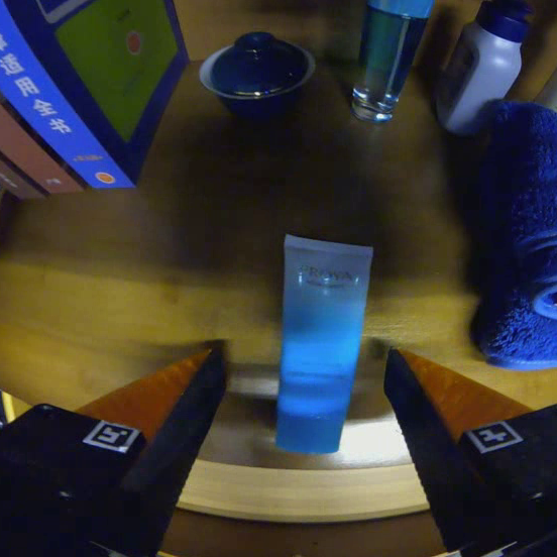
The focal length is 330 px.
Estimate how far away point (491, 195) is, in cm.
17.0
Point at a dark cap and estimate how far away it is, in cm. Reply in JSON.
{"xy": [504, 16], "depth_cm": 12.5}
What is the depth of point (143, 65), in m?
0.18
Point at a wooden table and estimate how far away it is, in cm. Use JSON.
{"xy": [109, 279], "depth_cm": 17.6}
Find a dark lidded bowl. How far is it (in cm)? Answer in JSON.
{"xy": [258, 73], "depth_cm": 18.2}
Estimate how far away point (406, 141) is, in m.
0.22
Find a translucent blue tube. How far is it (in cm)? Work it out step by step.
Location: (318, 341)
Edge pixels: (281, 343), (360, 351)
Span in the image = sqrt((360 - 281)^2 + (351 - 343)^2) = 79 px
Actual span ≈ 3.5 cm
Distance from the camera = focal length * actual span / span in the image = 330 * 3.5 / 79 = 14.6 cm
